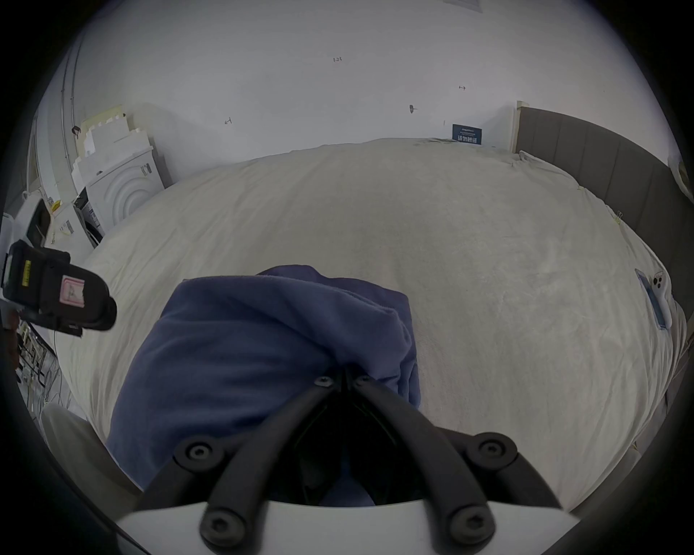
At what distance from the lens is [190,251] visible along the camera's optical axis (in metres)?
0.26

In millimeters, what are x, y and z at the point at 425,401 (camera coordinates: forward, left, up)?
(111, -50, -80)

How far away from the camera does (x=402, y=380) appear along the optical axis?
0.375 feet

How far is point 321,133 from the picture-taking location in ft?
2.87

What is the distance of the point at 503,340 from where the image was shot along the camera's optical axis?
0.13 metres

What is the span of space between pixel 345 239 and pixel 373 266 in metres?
0.06

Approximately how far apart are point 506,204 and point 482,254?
186 mm

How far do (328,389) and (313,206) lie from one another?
27.5 centimetres

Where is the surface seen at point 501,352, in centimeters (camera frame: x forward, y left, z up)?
(12.3, -11.9, -5.8)

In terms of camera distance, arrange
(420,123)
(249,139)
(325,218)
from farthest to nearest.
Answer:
1. (249,139)
2. (420,123)
3. (325,218)

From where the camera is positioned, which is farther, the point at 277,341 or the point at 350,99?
the point at 350,99

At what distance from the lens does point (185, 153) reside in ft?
2.97

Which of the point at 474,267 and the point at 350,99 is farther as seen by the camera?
the point at 350,99

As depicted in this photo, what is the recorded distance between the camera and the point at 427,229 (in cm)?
23.6

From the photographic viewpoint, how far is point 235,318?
5.23 inches

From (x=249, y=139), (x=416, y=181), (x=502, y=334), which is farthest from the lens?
(x=249, y=139)

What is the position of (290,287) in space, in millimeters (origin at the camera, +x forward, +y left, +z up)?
(123, 35, -6)

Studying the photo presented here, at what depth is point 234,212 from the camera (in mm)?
327

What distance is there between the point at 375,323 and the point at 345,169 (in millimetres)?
428

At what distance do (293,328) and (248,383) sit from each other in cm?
4.7

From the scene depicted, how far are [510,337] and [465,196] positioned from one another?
0.868 feet

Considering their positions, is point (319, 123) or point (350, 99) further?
point (319, 123)

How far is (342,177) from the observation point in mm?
392
